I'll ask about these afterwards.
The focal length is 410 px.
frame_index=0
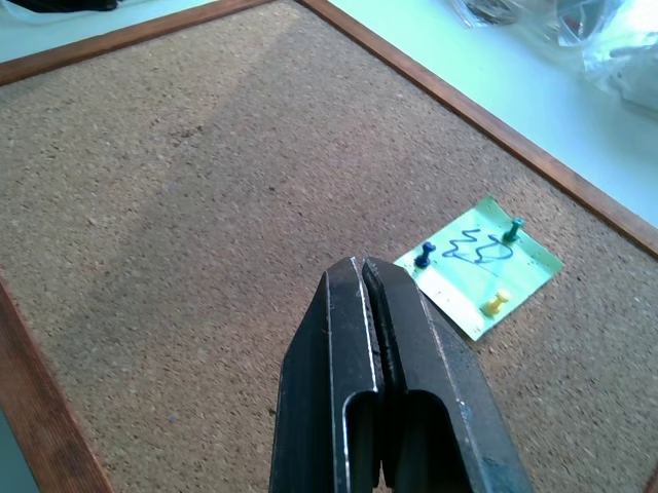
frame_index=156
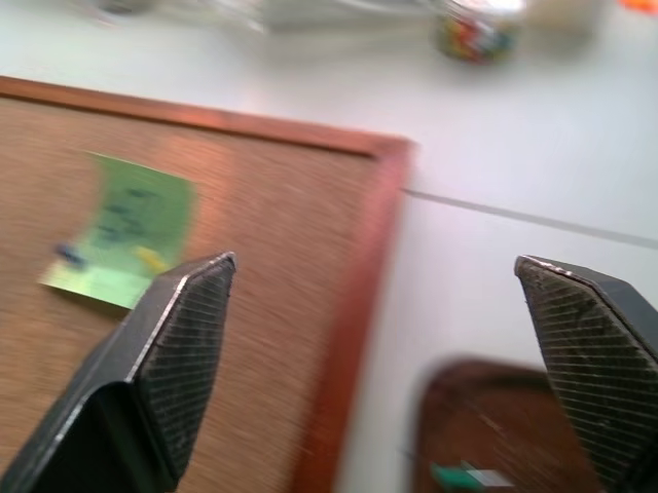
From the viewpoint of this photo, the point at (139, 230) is 20.9cm away.
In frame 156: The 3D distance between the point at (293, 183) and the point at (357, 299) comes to 8.0cm.
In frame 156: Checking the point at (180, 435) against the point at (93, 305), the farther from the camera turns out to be the point at (93, 305).
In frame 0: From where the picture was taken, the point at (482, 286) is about 19.8cm away.
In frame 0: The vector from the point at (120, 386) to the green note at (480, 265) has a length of 17.4cm.
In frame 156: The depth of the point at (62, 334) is 17.5cm.
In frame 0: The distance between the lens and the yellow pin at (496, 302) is 19.4cm.
